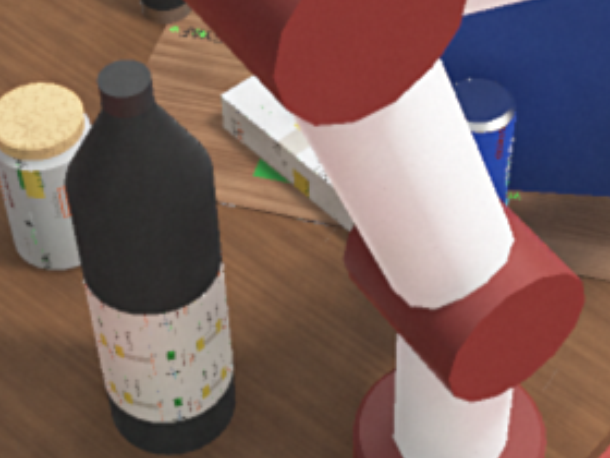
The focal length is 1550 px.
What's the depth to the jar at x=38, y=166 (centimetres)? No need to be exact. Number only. 108
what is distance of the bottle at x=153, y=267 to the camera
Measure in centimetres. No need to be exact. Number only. 91
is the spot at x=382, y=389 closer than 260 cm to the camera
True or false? true
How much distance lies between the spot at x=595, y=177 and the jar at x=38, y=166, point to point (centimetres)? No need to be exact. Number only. 42
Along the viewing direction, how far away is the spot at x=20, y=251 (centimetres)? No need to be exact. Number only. 117
